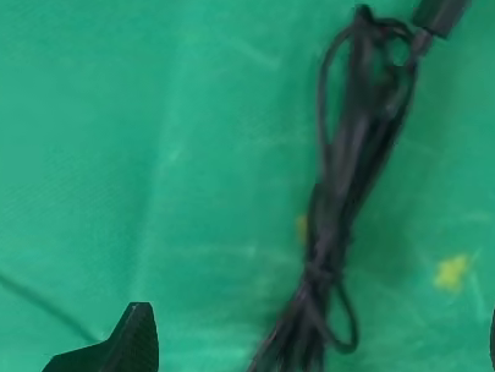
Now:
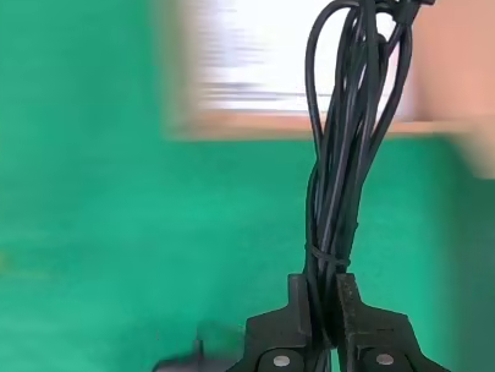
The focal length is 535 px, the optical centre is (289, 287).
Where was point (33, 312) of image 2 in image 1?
out of view
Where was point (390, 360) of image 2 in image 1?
on the gripper
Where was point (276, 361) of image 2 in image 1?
on the gripper
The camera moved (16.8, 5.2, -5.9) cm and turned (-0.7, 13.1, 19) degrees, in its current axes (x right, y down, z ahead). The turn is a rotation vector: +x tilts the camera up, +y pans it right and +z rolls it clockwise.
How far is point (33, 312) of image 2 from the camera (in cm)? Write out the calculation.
Same point in image 1: out of view, so can't triangulate
Depth: about 28.8 cm
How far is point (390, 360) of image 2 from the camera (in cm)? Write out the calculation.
Same point in image 1: it moves with the camera, so can't triangulate
Depth: about 11.4 cm
